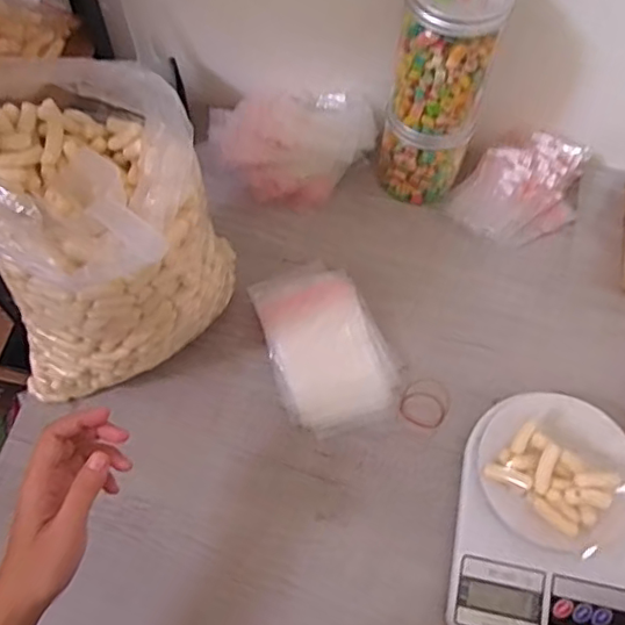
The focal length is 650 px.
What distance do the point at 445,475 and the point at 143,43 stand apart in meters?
0.58

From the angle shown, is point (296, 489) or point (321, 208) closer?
point (296, 489)

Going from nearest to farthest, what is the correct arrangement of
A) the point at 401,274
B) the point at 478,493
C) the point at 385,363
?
the point at 478,493 < the point at 385,363 < the point at 401,274

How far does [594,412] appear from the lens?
1.938 feet

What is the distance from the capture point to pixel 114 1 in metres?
0.72

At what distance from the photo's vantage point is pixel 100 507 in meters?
0.57

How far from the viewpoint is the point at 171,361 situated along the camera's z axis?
2.097 feet

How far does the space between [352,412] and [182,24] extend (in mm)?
476

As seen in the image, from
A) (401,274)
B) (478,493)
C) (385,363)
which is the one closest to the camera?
(478,493)

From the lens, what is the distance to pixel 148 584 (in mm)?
549

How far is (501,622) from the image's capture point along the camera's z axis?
0.53 meters

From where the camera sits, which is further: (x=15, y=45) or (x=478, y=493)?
(x=15, y=45)

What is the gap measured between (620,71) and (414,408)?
1.468ft

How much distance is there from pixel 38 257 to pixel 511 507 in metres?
0.43

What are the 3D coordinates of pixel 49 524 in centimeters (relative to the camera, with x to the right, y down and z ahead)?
(-16.5, 13.3, 39.6)

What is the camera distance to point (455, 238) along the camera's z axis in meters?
0.73

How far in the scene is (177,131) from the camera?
0.44 metres

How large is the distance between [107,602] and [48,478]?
195mm

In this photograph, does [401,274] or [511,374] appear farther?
[401,274]

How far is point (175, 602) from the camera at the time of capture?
0.54m

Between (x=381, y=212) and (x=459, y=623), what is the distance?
17.10 inches

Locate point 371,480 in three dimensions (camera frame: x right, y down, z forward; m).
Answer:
(0.055, 0.157, 0.599)

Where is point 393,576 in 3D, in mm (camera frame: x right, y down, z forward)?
(71, 233, 562)
